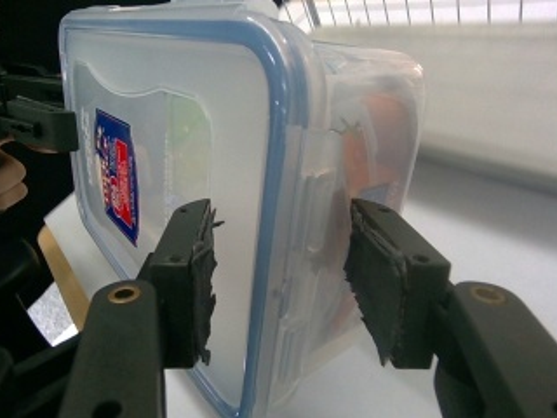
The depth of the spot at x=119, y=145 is 20.2 centimetres.
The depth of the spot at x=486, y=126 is 27.5 centimetres.
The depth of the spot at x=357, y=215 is 10.6 centimetres.
